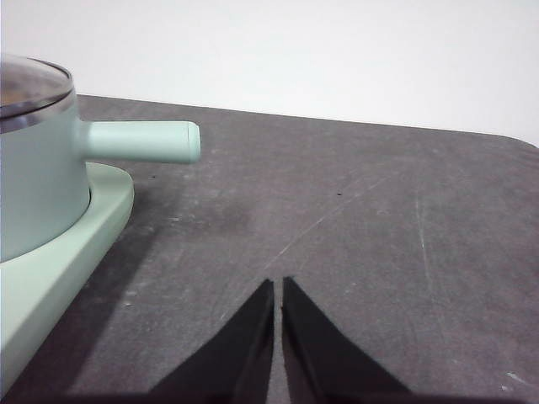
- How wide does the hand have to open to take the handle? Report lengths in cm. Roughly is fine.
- 3 centimetres.
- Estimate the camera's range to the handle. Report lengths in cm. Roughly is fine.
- 27 centimetres.
